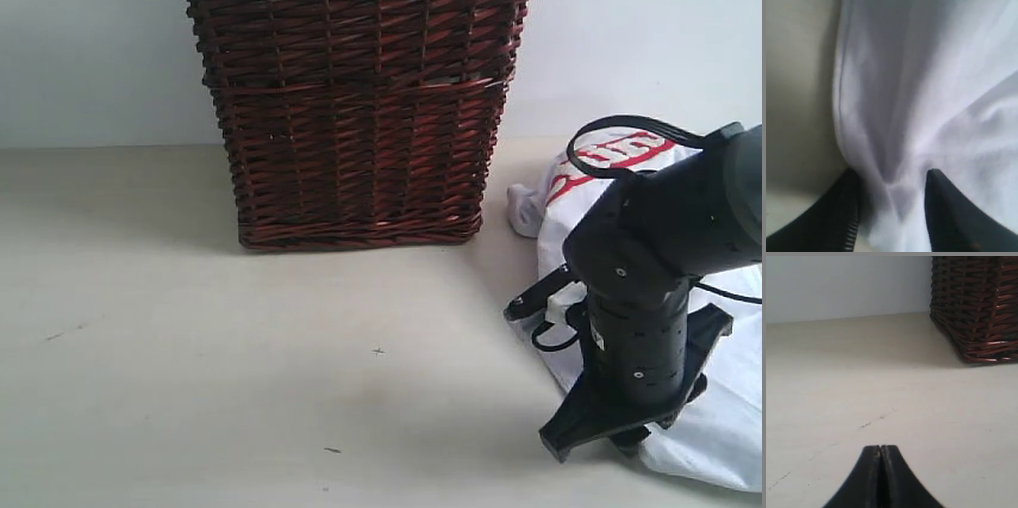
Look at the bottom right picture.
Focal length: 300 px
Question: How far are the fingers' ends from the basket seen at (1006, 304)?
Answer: 37.5 cm

